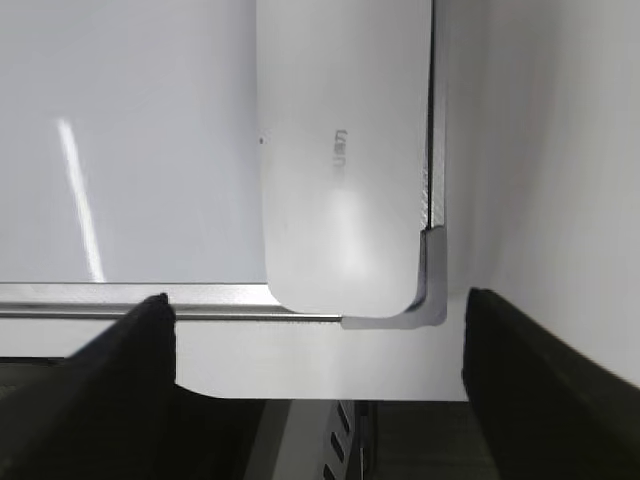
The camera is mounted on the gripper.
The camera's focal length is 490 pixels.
How far forward of the tool tip is the grey corner cap seen at column 425, row 290, along the tool axis (cm)? Leave out the unit.
9.0
Lateral offset, tool tip to the grey corner cap seen at column 425, row 290 (cm)?
5.1 right
